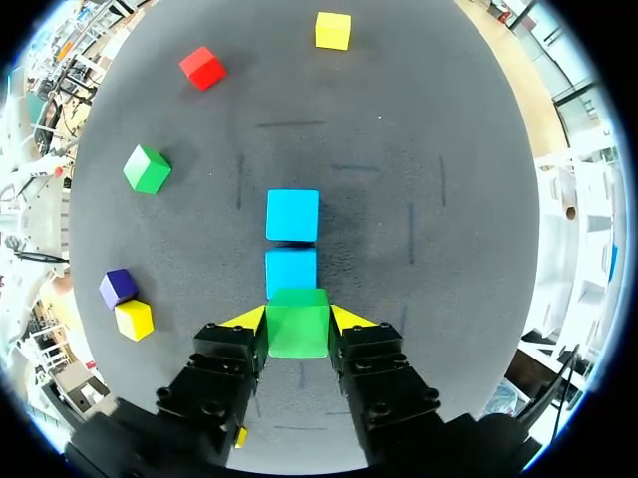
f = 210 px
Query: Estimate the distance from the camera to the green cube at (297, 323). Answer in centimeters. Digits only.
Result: 9.2
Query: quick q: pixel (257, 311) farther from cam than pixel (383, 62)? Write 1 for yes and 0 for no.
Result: 0
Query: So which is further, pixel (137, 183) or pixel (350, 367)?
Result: pixel (137, 183)
